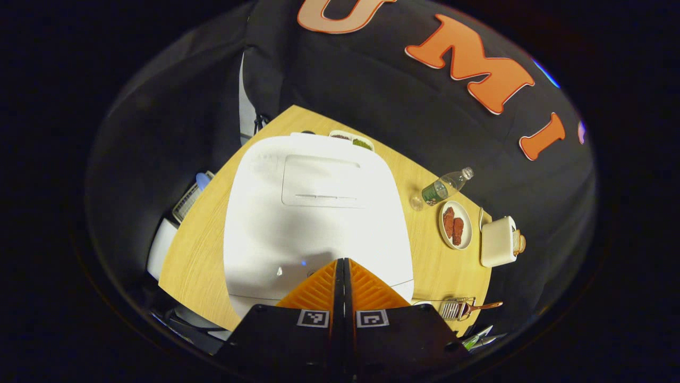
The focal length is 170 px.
Point (x=458, y=115) has a depth from the camera of 0.376 m.
As far as I can tell, point (x=361, y=107) is 0.521 m from the camera.
Along the camera's viewing axis, point (x=211, y=209) is 0.328 m out.
Along the camera's viewing axis, point (x=254, y=98) is 0.687 m out.
The camera sees point (x=393, y=171) at a depth of 0.530 m.
Point (x=254, y=98) and point (x=211, y=209) sit about 0.746 m from each other.
The camera sees point (x=210, y=188) at a depth of 0.349 m.
